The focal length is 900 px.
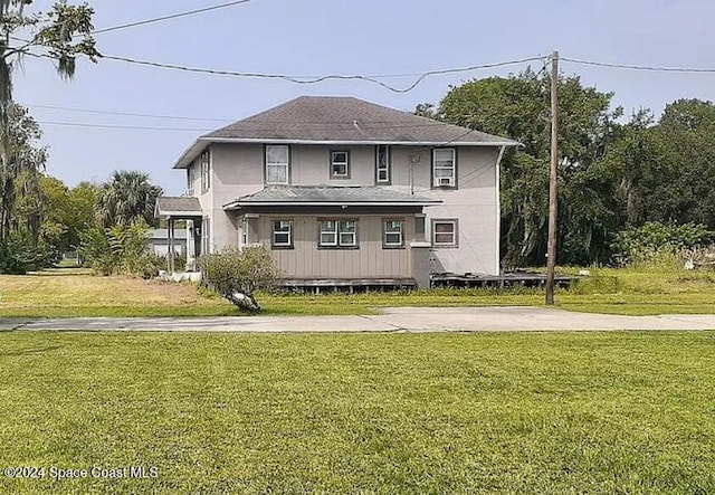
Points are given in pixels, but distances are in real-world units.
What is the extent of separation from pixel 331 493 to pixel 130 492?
1.19 meters

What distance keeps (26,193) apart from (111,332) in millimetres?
42294

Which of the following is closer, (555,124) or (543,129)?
(555,124)

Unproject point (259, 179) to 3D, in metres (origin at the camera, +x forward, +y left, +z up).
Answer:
(32.25, 3.51, 2.45)

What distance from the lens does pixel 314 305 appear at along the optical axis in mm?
23266

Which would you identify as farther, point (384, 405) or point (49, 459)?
point (384, 405)

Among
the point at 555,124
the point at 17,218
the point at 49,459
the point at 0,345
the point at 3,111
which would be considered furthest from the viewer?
the point at 17,218

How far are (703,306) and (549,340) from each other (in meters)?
11.1

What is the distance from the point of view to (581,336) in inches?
561

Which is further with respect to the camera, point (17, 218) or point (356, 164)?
point (17, 218)

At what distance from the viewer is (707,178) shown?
55.7 metres

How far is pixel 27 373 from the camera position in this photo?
9.67m

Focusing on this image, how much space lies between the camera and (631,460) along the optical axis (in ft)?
20.0

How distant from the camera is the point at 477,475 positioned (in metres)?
5.73

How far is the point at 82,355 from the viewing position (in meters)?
11.3

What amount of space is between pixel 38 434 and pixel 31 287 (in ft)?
87.7

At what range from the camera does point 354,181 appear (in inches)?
1297

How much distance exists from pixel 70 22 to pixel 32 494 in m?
15.8

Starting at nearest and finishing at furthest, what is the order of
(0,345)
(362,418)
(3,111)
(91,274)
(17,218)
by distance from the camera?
(362,418) → (0,345) → (3,111) → (91,274) → (17,218)

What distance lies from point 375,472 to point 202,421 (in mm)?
1937

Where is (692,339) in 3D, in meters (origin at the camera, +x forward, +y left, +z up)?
(13.88, -5.17, -1.41)

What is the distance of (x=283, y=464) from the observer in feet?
19.5

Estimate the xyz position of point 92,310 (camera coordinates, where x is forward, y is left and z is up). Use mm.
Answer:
(21172, 6250, -1474)
